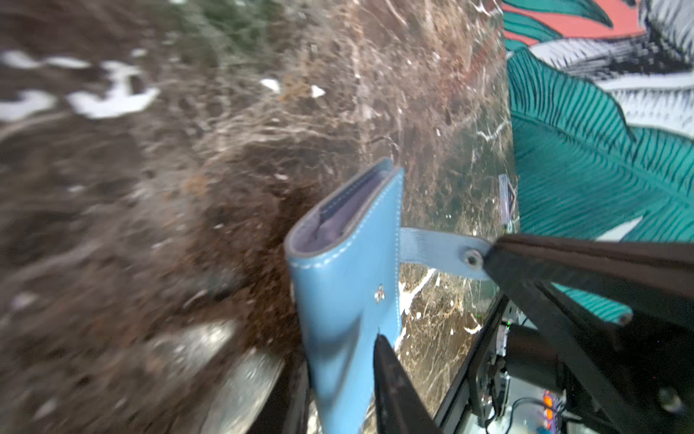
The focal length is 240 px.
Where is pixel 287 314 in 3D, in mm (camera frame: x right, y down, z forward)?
(-24, 45, 113)

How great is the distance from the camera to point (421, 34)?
0.214 meters

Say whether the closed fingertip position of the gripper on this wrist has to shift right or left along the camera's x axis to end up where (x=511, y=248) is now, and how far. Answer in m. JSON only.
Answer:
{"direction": "right", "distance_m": 0.062}

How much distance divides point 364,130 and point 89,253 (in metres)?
0.136

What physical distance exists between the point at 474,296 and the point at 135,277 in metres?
0.313

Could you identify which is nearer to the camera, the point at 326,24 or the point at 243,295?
the point at 243,295

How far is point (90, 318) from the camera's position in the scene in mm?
69

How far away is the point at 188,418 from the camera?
8.4 cm

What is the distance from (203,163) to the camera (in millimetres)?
90

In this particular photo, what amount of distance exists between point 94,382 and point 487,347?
13.29 inches

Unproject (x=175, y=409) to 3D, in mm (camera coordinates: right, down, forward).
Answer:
(-55, 63, 82)

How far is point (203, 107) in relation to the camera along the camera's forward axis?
3.57 inches

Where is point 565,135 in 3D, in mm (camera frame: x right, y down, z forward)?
(420, -130, 450)

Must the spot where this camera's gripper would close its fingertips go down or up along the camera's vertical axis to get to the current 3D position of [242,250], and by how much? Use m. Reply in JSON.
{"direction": "up", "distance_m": 0.035}

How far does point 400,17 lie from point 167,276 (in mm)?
221

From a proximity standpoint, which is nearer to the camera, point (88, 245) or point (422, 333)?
point (88, 245)

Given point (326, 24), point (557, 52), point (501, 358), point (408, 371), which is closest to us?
point (326, 24)

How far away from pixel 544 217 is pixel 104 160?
65.0cm

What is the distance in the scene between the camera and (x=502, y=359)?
30.3 centimetres

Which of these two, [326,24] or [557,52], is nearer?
[326,24]

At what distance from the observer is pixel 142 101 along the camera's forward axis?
78 mm

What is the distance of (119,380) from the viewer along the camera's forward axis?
7.2 cm

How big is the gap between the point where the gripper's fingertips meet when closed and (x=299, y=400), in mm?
26

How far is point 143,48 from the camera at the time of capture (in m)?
0.079

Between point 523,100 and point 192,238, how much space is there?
611 mm

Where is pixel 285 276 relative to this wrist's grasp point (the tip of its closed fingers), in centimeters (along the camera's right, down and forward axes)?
(-2.5, -2.2, 1.7)

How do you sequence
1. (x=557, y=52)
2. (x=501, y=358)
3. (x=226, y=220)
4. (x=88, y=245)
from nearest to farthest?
(x=88, y=245)
(x=226, y=220)
(x=501, y=358)
(x=557, y=52)
